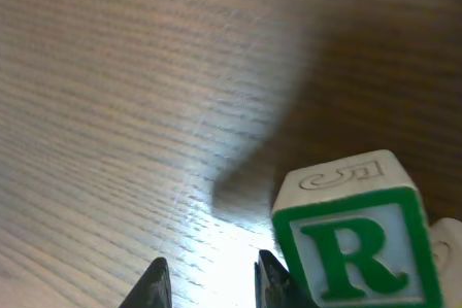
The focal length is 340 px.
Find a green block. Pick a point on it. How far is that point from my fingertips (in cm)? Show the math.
Where the fingertips would meet: at (203, 283), depth ≈ 9.5 cm
Green block: at (348, 216), depth ≈ 7.1 cm
Forward = object depth - fingertip depth = 7.1 - 9.5 = -2.4 cm
Right of the fingertips ≈ 3.1 cm
Down from the fingertips ≈ -2.3 cm
Straight-line distance = √(forward² + right² + down²) = √((-2.4)² + 3.1² + (-2.3)²) = 4.5 cm
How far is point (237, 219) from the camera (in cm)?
11.4
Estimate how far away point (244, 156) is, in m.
0.107
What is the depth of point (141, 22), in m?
0.108
